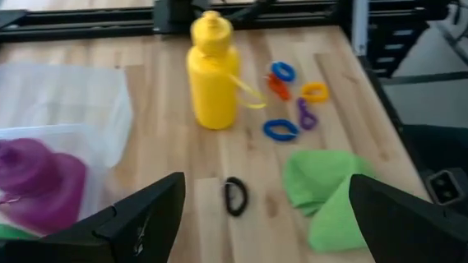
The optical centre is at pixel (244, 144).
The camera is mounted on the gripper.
Could you estimate how far the purple bottle is from the gripper's fingertips in each direction? Please give signed x, y, z in meters, where the axes are x right, y down, z forward.
(-0.179, 0.007, 0.108)

